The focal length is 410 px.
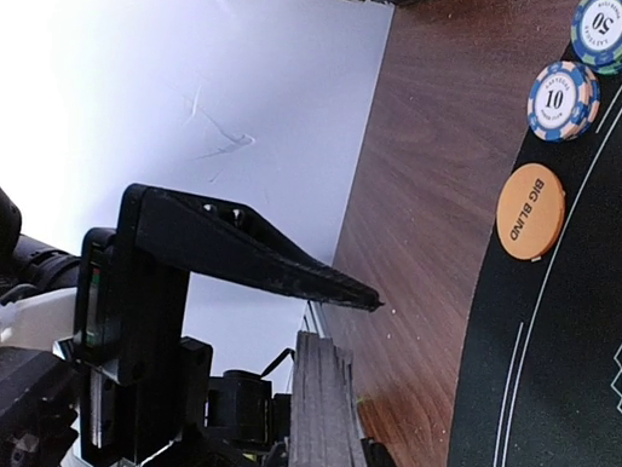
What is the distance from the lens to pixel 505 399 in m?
0.183

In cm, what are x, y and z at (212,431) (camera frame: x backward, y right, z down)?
(-37.3, -10.0, 19.8)

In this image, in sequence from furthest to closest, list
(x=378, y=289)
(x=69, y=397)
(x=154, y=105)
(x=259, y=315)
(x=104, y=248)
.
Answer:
(x=259, y=315) → (x=154, y=105) → (x=378, y=289) → (x=104, y=248) → (x=69, y=397)

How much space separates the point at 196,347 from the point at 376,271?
0.790 ft

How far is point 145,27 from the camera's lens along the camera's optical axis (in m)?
0.434

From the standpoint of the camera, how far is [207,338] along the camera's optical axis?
0.643 metres

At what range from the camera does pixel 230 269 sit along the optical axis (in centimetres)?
12.2

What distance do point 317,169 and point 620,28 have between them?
42.4cm

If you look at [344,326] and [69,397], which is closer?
[69,397]

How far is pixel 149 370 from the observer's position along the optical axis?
141 mm

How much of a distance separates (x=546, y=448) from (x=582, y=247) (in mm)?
93

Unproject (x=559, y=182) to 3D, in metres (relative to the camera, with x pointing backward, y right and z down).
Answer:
(-0.168, 0.117, -0.025)

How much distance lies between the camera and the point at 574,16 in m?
0.161

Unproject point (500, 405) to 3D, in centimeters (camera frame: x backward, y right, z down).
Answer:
(-18.5, 9.8, 9.0)

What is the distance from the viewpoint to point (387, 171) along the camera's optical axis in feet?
1.291

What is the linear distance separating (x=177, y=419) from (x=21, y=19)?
0.532 metres

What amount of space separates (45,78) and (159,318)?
0.473 m

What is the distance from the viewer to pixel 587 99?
144 mm

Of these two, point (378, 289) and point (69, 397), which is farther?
point (378, 289)

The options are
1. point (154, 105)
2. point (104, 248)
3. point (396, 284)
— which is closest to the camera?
point (104, 248)

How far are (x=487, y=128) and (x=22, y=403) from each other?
0.866ft

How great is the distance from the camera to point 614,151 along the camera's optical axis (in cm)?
13.7

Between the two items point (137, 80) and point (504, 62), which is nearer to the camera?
point (504, 62)
